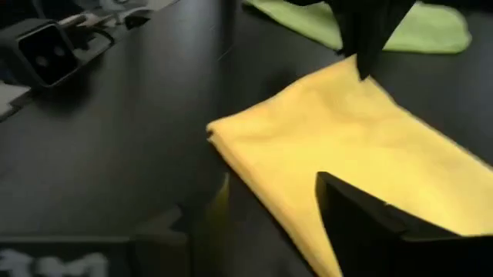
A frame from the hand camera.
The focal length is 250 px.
fingertip line-up move for the lime green towel at (432,31) = 0.221 m right, 0.074 m up
sensor-to-golden yellow towel at (331,127) distance = 0.199 m
L/R of the golden yellow towel at (331,127) w.r.t. gripper = right
TCP advance needed to reach the lime green towel at (432,31) = 0.243 m
